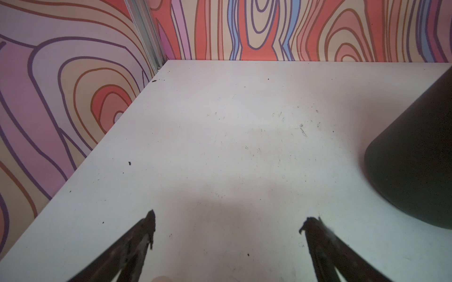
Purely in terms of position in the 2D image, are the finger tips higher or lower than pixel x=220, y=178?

In the 2D image, the finger tips appear lower than pixel x=220, y=178.

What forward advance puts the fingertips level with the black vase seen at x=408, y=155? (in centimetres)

Roughly 4.8 cm.

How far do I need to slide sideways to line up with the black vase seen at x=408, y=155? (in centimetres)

It comes to 15.0 cm right.

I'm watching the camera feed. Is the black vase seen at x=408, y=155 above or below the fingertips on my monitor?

The black vase seen at x=408, y=155 appears above the fingertips in the image.

